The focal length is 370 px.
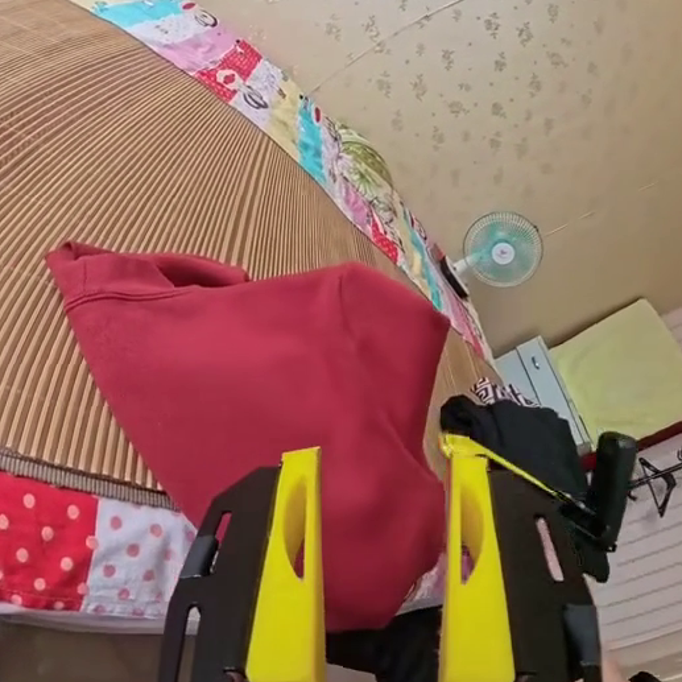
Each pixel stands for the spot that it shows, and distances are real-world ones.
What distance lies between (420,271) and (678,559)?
2476 mm

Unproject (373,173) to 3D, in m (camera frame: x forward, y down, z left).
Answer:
(1.441, -0.666, -0.111)

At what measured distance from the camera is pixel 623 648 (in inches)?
54.86

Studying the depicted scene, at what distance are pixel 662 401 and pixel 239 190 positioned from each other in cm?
265.1

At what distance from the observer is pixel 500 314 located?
2430 mm

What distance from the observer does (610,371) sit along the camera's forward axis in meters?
2.211

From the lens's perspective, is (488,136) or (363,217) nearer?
(363,217)

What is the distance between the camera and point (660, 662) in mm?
1090

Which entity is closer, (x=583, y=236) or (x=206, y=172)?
(x=206, y=172)

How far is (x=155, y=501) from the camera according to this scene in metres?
0.238

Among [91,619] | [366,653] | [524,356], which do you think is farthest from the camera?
[524,356]

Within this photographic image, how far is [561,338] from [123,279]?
297.9cm

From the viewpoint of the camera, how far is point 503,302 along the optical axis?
7.735 ft

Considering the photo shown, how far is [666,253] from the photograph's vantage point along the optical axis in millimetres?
1967

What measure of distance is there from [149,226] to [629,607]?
301.7 centimetres

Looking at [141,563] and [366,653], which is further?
[366,653]

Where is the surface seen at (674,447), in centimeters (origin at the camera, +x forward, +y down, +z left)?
(184.6, 55.9, -230.2)

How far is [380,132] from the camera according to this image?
1.605m

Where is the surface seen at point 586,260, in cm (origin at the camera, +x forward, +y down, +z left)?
(209.8, -61.6, -151.7)

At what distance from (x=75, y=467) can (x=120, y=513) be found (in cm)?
4.5

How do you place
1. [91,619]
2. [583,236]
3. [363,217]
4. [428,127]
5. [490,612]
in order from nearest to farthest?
[490,612], [91,619], [363,217], [428,127], [583,236]

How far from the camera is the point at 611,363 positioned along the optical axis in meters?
2.228

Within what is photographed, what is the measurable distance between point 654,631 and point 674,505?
2.917 feet
